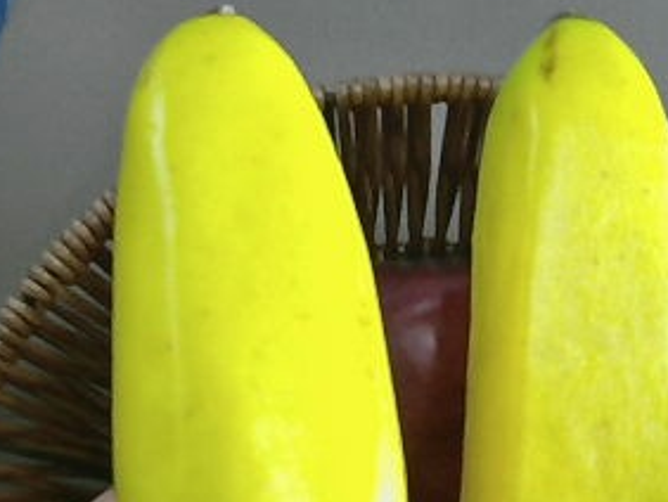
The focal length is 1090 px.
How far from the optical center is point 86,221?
0.241 meters

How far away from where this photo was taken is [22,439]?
0.246 meters

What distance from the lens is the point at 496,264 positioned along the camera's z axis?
0.202 metres

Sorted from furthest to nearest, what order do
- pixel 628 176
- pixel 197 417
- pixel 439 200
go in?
pixel 439 200, pixel 628 176, pixel 197 417

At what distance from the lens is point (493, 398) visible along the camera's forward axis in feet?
0.633

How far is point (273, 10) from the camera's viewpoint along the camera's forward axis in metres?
0.295

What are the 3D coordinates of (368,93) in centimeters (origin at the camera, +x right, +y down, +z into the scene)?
(0.7, -3.5, 24.8)

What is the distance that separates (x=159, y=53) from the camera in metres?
0.152

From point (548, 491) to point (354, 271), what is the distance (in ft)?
0.230

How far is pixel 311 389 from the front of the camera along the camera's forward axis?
12.5 centimetres

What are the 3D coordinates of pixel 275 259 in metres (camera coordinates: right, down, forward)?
(-0.007, 0.001, 0.131)

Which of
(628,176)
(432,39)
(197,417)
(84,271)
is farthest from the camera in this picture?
(432,39)

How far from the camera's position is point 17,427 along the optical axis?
247mm

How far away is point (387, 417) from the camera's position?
5.19 inches

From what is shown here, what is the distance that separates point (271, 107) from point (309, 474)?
4.9 cm

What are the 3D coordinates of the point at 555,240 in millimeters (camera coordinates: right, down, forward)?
(38, -2, 198)

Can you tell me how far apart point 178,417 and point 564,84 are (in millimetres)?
116

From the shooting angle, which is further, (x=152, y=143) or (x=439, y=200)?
(x=439, y=200)

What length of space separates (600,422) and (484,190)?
0.049 m

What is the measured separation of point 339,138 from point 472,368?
0.074 meters

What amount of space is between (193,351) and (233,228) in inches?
0.63

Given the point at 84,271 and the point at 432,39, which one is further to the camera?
the point at 432,39

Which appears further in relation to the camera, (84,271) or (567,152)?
(84,271)
